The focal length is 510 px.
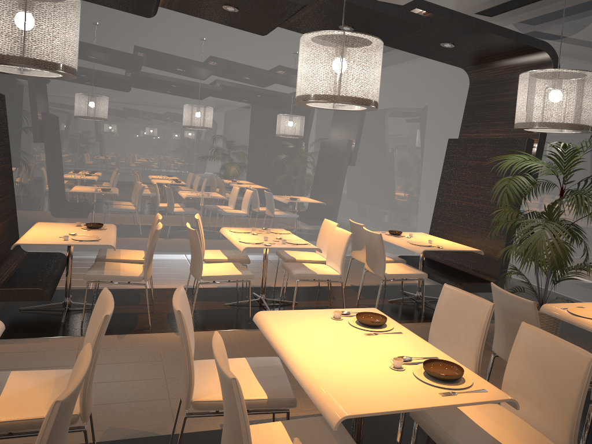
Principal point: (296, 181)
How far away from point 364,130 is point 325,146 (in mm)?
714

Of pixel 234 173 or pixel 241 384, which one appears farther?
pixel 234 173

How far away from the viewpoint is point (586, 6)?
6476mm

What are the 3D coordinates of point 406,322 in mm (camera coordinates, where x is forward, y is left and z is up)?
(5172, -1120, -1422)

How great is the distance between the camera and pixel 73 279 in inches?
229

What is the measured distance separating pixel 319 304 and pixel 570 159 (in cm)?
286

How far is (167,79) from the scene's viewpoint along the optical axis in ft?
23.3

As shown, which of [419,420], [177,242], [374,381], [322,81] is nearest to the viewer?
[374,381]

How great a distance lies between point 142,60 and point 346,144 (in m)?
3.25

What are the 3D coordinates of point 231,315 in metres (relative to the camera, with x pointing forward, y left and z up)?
(4.97, 0.63, -1.30)

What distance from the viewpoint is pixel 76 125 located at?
22.2 feet

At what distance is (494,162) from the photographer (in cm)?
588

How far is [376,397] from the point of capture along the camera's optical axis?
6.26 ft

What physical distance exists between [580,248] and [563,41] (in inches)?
107

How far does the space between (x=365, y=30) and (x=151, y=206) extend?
379 cm

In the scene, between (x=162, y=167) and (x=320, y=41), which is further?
(x=162, y=167)

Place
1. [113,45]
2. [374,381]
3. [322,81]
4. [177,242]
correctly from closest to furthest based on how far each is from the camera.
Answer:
[374,381] < [322,81] < [113,45] < [177,242]

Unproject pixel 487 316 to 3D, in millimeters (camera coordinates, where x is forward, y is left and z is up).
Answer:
(2810, -1050, -741)

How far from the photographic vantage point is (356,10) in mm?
4870

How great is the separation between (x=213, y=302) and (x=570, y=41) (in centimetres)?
559

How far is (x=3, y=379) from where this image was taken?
2.35m

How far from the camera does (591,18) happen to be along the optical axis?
6.40m
